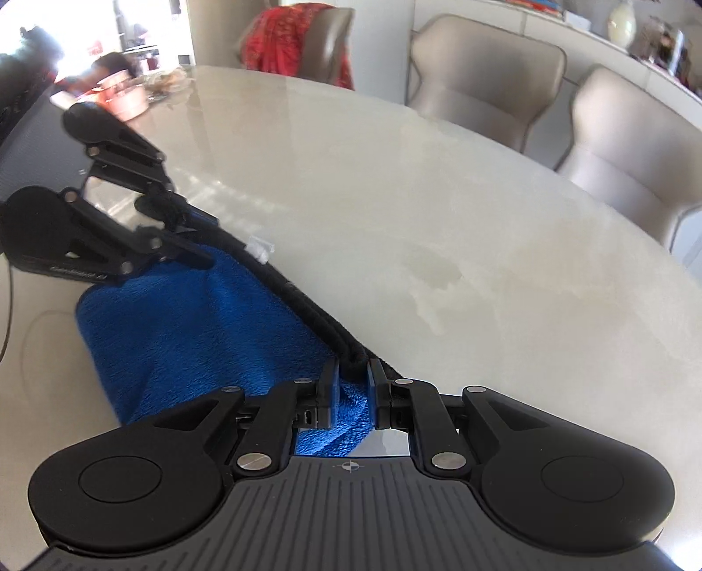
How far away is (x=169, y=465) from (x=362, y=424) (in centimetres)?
10.3

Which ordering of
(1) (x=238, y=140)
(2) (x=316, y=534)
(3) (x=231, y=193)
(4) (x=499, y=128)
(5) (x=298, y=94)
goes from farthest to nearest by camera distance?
(4) (x=499, y=128) → (5) (x=298, y=94) → (1) (x=238, y=140) → (3) (x=231, y=193) → (2) (x=316, y=534)

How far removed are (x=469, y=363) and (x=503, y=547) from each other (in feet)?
0.53

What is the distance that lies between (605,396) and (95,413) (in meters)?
0.34

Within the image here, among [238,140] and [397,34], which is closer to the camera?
[238,140]

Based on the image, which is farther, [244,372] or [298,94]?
[298,94]

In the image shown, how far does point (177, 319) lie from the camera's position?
0.593ft

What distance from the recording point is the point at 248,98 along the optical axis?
46.2 cm

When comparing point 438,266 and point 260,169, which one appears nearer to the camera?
point 438,266

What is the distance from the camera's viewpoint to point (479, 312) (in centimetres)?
20.8

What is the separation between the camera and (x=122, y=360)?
0.16 metres

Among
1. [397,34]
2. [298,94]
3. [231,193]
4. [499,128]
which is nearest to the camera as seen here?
[231,193]

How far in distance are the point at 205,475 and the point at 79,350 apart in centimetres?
22.9

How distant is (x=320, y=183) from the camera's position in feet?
0.97

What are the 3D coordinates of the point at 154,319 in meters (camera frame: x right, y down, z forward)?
(-0.126, 0.017, 0.180)

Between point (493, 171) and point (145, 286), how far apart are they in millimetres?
347

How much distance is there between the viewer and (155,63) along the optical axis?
220.1 cm

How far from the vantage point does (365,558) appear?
34 mm

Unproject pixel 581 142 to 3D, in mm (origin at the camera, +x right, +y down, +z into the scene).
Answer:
(592, -390, 627)

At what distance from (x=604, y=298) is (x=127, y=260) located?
0.34 m

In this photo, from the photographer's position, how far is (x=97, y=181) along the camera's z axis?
330mm

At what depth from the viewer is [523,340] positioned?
19.4cm

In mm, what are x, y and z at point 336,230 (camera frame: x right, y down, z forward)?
(-13, -49, 255)
